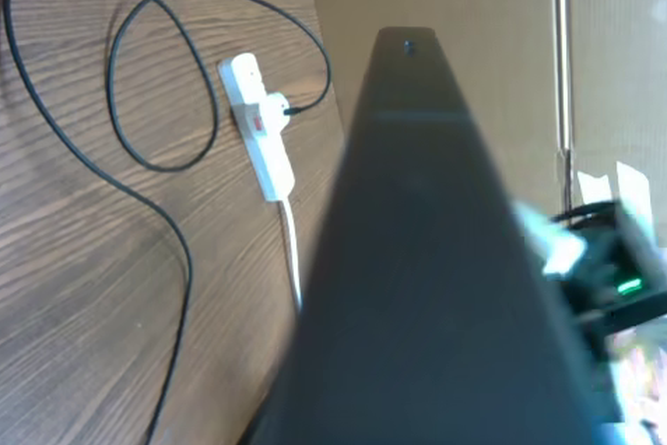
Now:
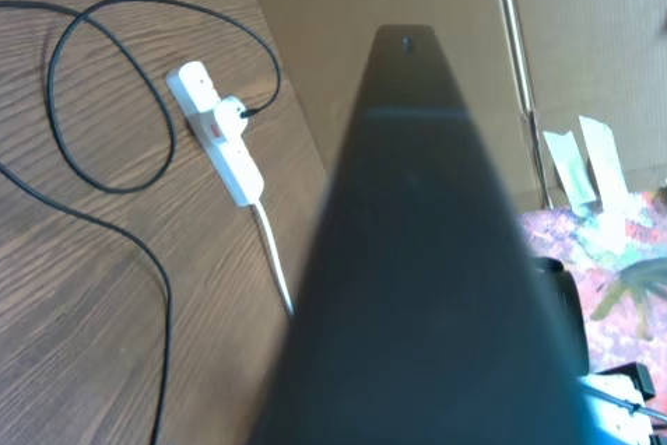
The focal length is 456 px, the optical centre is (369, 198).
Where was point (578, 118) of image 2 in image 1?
[615, 163]
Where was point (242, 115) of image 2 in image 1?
[285, 112]
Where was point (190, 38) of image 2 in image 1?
[247, 30]
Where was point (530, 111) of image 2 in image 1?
[568, 149]
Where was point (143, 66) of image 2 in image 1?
[199, 51]
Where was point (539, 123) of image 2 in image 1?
[574, 163]
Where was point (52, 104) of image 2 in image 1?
[111, 76]
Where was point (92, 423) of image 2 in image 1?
[100, 392]
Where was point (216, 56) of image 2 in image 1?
[268, 51]
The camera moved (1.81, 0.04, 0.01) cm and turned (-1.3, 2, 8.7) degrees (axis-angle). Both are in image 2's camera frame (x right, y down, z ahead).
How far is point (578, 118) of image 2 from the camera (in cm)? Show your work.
In image 1: (615, 163)
Lens distortion: small
Corrected for the turn = (615, 163) rotated by (1.3, -2, -8.7) degrees = (587, 118)
Disparity in x = 587 − 578 = 9 px, too small to triangulate
Depth ≈ 86.2 cm
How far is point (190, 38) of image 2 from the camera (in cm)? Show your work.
In image 1: (247, 30)
Lens distortion: small
Corrected for the turn = (247, 30) rotated by (1.3, -2, -8.7) degrees = (203, 38)
Disparity in x = 203 − 190 = 13 px
Pixels from centre = 203 − 369 = -166 px
Depth = (focal length × move right − pixels from centre × move ahead) / disparity = (456 × 1.81 − (-166) × 0.01) / 13 = (825.36 − (-1.66)) / 13 = 827.02 / 13 = 63.6 cm
